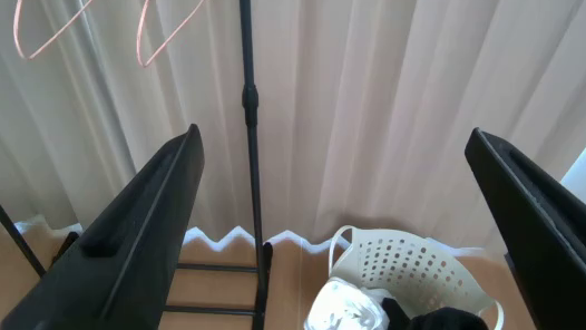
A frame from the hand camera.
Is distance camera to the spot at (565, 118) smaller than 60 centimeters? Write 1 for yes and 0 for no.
0
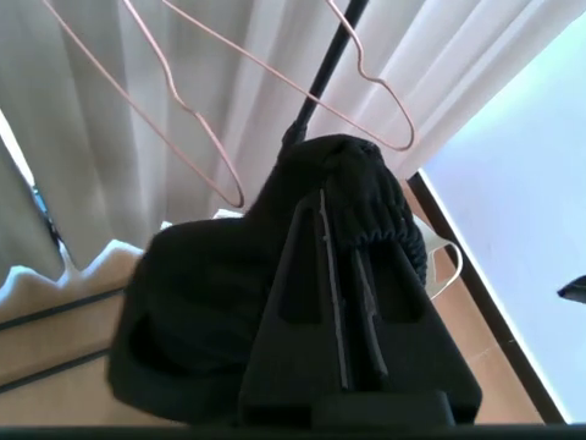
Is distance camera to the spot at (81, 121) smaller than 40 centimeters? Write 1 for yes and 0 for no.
0
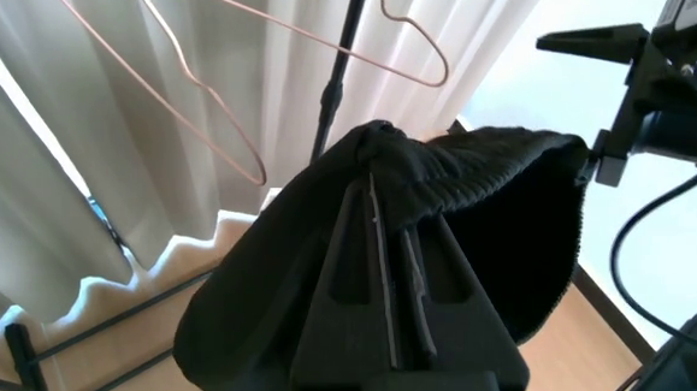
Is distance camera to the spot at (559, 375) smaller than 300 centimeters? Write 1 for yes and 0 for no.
1
